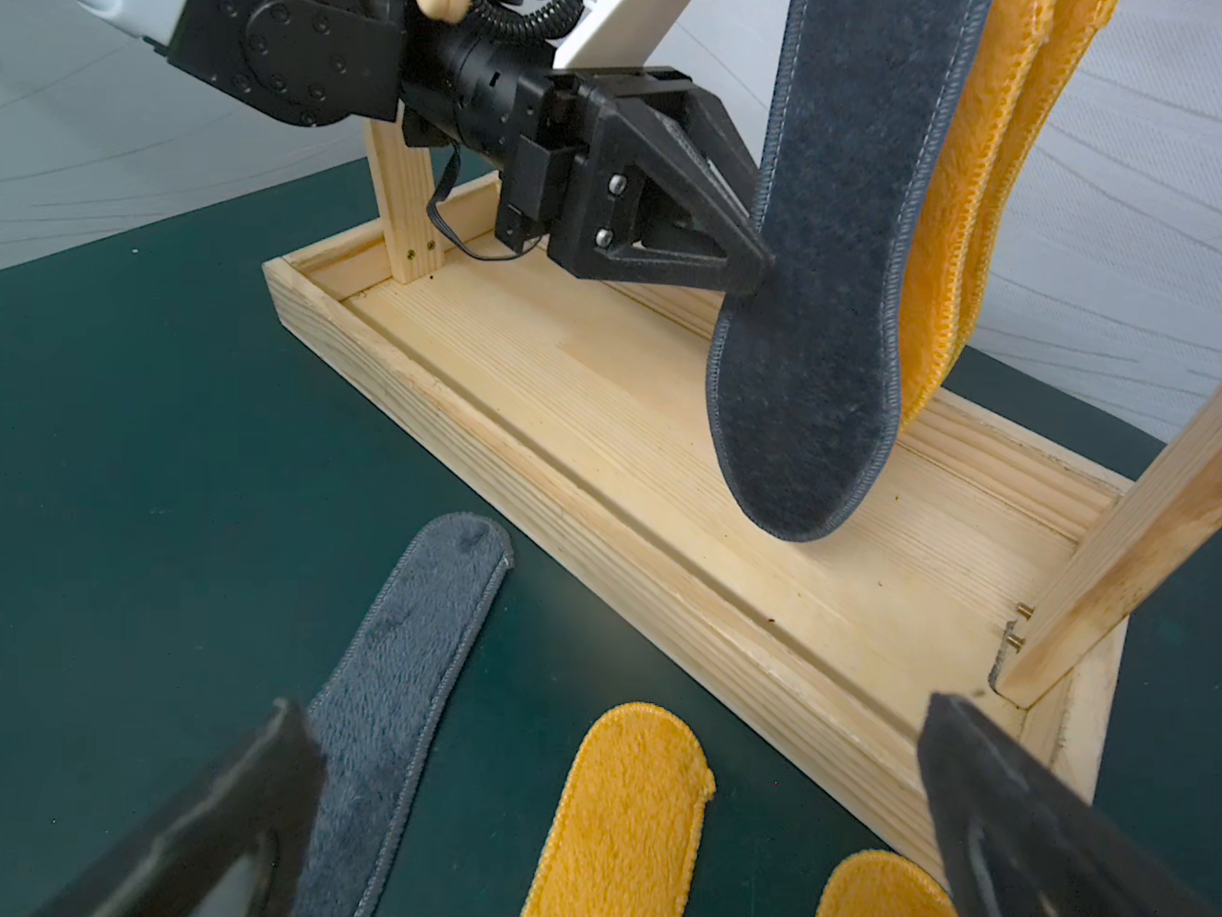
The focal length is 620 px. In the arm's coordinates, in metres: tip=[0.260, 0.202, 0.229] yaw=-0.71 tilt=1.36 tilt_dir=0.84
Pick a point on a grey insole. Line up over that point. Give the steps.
Grey insole: pixel (849, 226)
Going straight down, the gripper lands: below the image
Gap right in the image ≈ 0.076 m
Gap up in the image ≈ 0.151 m
Image right, in the arm's axes = (cos(yaw), sin(yaw)) = (cos(-0.71), sin(-0.71)) = (0.758, -0.652)
Image up, in the arm's axes = (-sin(yaw), cos(yaw)) = (0.652, 0.758)
Move = gap right × image right + gap up × image up = 0.076 × (0.758, -0.652) + 0.151 × (0.652, 0.758) = (0.156, 0.065) m
Goal = tip + move = (0.260, 0.202) + (0.156, 0.065) = (0.416, 0.267) m
Length of the move = √(0.156² + 0.065²) = 0.169 m
Already lined up (within 0.02 m)? 0.169 ≥ 0.02, so no
